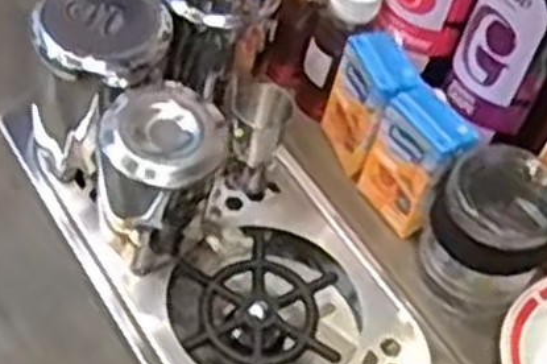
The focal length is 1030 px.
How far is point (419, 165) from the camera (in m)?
0.636
